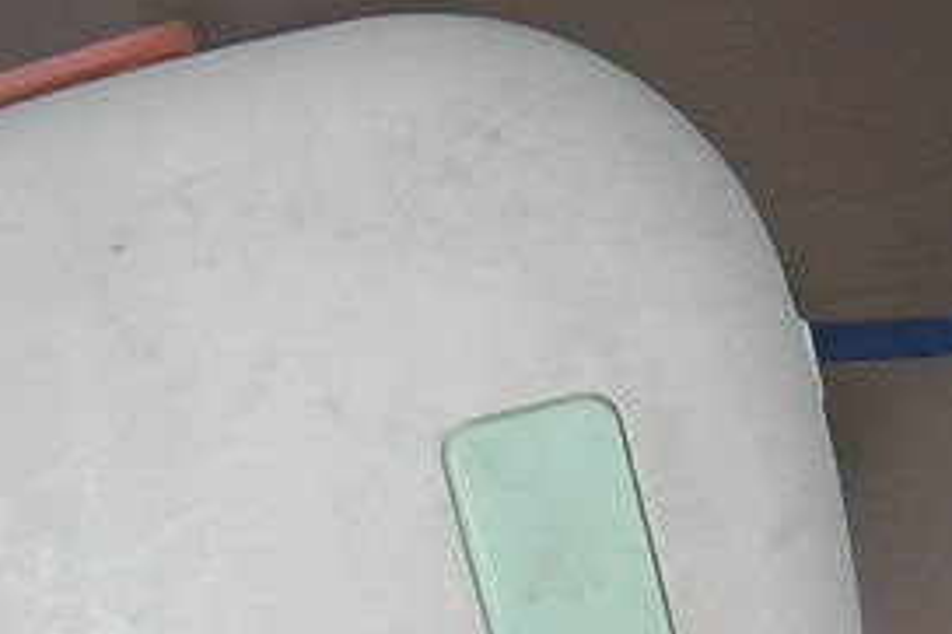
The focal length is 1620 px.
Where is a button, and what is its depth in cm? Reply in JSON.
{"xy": [540, 474], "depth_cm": 22.7}
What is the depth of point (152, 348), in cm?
23.2
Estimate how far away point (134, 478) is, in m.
0.235
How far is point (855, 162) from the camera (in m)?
0.393
